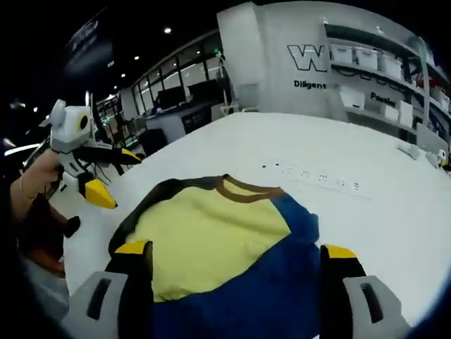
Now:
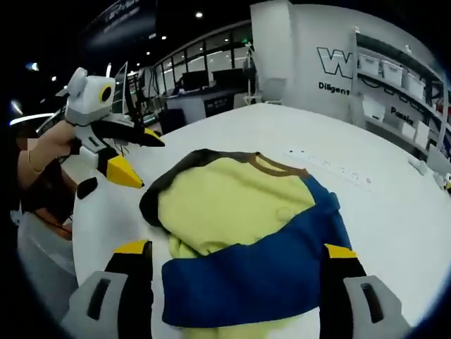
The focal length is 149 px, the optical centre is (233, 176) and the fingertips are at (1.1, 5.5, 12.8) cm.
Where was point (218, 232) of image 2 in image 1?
[183, 277]
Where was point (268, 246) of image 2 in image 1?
[235, 288]
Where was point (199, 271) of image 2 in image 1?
[170, 316]
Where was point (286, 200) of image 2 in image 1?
[256, 232]
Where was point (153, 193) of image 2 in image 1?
[121, 237]
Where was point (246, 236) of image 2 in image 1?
[210, 280]
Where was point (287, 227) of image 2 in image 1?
[256, 265]
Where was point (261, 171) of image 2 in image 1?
[229, 199]
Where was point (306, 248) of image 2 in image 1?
[281, 284]
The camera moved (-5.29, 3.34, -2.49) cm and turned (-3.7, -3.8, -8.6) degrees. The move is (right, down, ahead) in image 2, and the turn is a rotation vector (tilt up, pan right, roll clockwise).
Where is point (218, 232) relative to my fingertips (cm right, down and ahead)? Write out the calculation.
In image 1: (183, 277)
Lens distortion: too large to triangulate
Depth ≈ 17.9 cm
Right of the camera ≈ -2.0 cm
Down from the camera ≈ 7.1 cm
Offset = (right, down, depth) - fingertips = (-2.0, 7.1, 17.9) - (1.1, 5.5, 12.8) = (-3.1, 1.6, 5.1) cm
Between the fingers? no
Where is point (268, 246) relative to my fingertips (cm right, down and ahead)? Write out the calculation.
In image 1: (235, 288)
Lens distortion: too large to triangulate
Depth ≈ 16.5 cm
Right of the camera ≈ 4.2 cm
Down from the camera ≈ 8.5 cm
Offset = (right, down, depth) - fingertips = (4.2, 8.5, 16.5) - (1.1, 5.5, 12.8) = (3.1, 3.0, 3.7) cm
Between the fingers? no
